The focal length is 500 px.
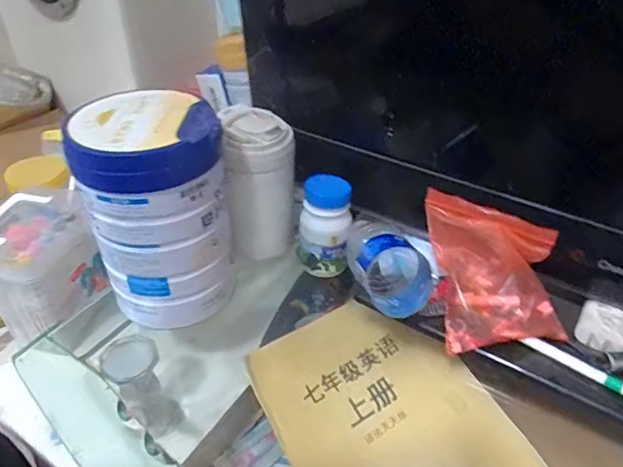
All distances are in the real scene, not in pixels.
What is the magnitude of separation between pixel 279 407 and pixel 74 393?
8.26 inches

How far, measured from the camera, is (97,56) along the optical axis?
87.6cm

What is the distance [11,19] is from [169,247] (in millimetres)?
568

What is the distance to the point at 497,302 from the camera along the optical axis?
45.6cm

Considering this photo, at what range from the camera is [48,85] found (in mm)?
816

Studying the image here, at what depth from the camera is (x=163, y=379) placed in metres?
0.57

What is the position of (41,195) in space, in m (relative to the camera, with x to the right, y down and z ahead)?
(-0.310, -0.043, 0.569)

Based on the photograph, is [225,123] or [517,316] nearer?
[517,316]

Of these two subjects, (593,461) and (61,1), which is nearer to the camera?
(593,461)

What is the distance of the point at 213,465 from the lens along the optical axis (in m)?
0.54

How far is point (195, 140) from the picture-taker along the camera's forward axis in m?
0.40

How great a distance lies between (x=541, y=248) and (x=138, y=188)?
0.35 metres

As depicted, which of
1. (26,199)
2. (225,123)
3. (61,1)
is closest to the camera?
(225,123)

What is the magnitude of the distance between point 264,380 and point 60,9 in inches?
24.43

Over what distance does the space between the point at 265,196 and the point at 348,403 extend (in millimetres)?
239

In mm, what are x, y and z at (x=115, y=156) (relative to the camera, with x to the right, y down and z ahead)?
(-146, -57, 369)

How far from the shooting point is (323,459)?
508 millimetres

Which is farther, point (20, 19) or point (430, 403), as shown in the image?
point (20, 19)

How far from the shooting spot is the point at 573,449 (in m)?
0.52

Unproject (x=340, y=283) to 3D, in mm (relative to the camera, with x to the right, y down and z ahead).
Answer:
(37, 63, 632)

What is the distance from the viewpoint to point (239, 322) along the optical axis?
671 millimetres

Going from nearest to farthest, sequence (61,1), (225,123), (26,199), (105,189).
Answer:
(105,189)
(225,123)
(26,199)
(61,1)

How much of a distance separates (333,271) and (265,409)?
162 mm
